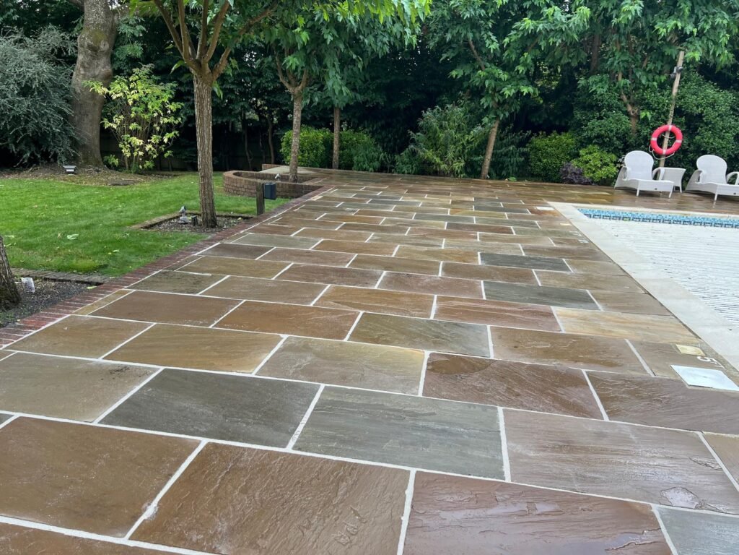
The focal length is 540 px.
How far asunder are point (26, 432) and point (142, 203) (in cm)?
572

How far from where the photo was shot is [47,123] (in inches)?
389

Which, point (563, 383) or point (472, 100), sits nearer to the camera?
point (563, 383)

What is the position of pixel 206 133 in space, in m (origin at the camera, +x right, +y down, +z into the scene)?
(-1.61, -1.42, 5.29)

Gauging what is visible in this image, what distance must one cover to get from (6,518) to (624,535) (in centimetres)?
172

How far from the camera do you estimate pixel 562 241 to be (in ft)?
17.8

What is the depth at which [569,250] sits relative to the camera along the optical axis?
16.5 ft

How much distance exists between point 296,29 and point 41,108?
593 cm

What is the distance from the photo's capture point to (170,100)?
11867mm

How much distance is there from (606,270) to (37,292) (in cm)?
414

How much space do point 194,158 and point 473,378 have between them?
11.9 metres

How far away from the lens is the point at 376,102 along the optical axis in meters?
11.7

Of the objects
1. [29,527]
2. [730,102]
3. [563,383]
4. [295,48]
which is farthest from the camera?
[730,102]

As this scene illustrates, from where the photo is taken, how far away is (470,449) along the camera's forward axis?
1.89 m

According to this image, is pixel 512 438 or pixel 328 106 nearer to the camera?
pixel 512 438

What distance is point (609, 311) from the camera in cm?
338

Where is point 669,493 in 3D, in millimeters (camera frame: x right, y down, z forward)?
(953, 685, 1709)

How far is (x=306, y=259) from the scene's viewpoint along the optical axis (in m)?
4.34

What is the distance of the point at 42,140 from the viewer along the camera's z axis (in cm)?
1014

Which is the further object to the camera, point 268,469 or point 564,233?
point 564,233

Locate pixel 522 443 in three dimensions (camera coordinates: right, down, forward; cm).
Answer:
(55, 60, 195)

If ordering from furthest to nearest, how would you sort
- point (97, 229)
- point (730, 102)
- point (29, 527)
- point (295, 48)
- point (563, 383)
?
point (730, 102), point (295, 48), point (97, 229), point (563, 383), point (29, 527)

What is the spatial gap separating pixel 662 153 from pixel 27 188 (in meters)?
10.9
